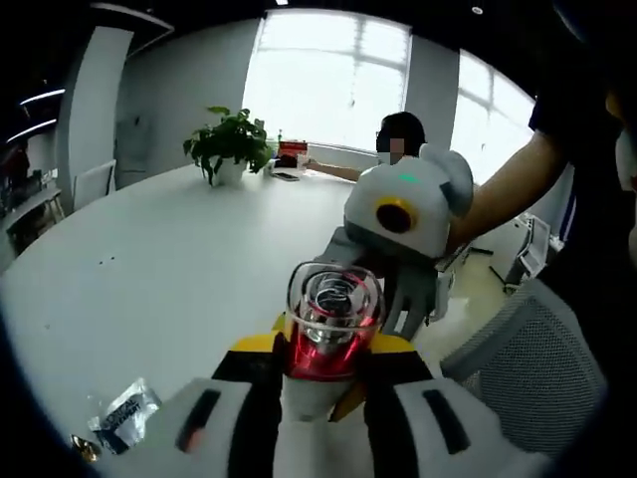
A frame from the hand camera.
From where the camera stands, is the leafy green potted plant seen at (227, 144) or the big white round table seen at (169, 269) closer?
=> The big white round table.
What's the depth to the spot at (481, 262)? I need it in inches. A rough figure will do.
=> 88 inches.
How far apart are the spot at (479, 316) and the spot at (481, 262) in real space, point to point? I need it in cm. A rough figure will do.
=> 130 centimetres.
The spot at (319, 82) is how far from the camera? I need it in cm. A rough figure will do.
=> 183 centimetres.
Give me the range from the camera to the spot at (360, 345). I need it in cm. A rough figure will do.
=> 8 centimetres.
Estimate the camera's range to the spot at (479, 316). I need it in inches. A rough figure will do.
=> 52 inches.
